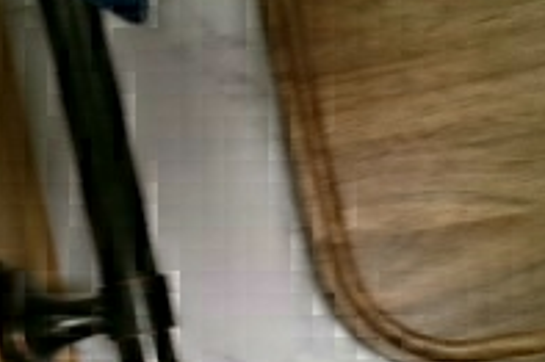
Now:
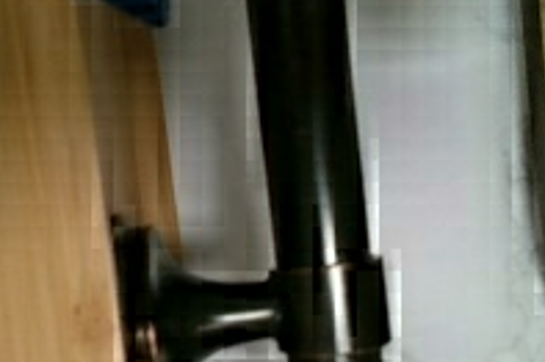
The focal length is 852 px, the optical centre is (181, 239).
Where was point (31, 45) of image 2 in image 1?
out of view
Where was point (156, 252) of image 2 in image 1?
[23, 284]
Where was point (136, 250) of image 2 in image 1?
[4, 279]
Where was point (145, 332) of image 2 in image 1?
[15, 335]
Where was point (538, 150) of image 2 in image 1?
[303, 209]
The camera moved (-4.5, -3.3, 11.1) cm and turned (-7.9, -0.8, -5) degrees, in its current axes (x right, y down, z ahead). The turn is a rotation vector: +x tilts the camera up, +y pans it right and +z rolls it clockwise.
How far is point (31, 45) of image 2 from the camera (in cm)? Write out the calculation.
Same point in image 1: out of view, so can't triangulate
Estimated depth: about 14.7 cm
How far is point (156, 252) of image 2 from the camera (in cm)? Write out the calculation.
Same point in image 1: (23, 284)
Lens distortion: small
Corrected for the turn = (23, 284) rotated by (7.9, 0.8, 5) degrees = (37, 153)
Shift in x = 37 - 156 = -119 px
Pixels from centre = 37 - 181 = -144 px
Depth = (focal length * move right - pixels from centre * move ahead) / shift = (852 * (-4.5) - (-144) * 11.1) / (-119) = (-3834 - (-1598.4)) / (-119) = -2235.6 / (-119) = 18.8 cm
